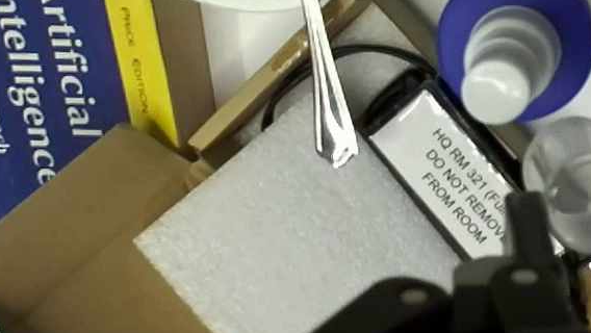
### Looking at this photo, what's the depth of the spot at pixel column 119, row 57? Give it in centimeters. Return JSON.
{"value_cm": 39.4}

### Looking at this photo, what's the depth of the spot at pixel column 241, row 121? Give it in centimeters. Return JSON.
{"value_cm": 40.0}

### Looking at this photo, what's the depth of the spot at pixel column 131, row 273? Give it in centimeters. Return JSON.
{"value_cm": 38.6}

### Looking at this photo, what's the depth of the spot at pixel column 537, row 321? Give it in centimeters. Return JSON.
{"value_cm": 10.9}

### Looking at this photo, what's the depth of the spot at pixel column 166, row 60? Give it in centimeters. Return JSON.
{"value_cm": 38.9}

